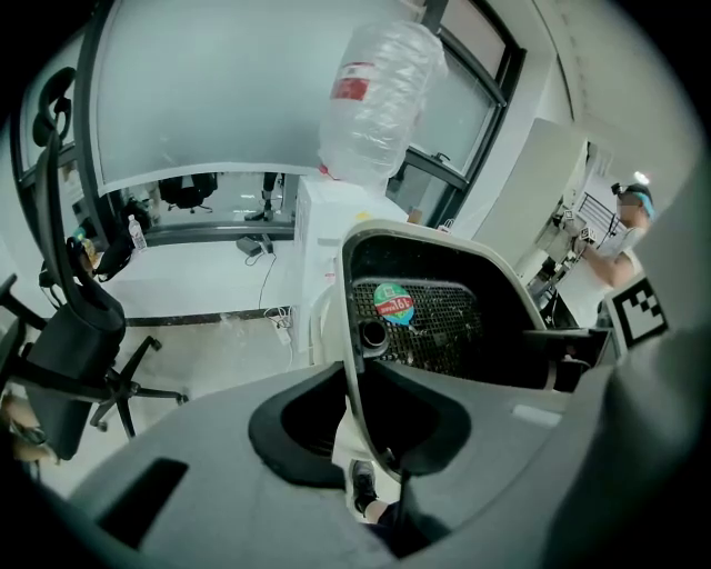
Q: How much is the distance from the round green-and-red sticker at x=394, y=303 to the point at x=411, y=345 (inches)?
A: 1.8 in
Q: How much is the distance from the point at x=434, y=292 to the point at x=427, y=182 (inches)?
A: 59.8 in
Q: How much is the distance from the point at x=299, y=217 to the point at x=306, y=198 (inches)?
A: 5.2 in
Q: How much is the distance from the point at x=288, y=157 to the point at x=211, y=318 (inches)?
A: 39.9 in
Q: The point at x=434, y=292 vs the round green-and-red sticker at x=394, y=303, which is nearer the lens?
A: The round green-and-red sticker at x=394, y=303, by the look of it.
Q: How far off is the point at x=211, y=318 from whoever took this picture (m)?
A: Depth: 0.809 m.
